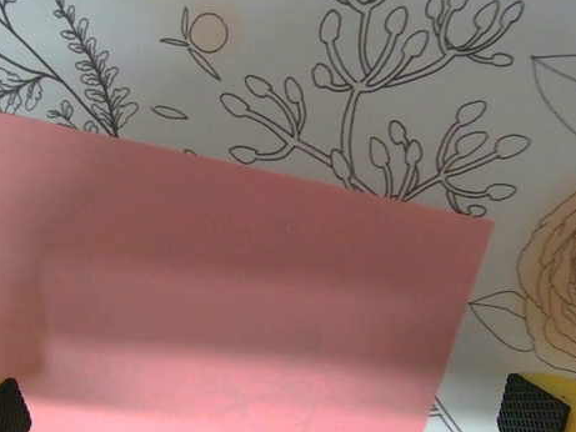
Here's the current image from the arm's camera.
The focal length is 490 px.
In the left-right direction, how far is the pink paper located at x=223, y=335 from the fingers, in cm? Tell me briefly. 0.8 cm to the left, roughly.
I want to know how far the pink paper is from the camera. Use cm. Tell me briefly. Depth: 10.0 cm.
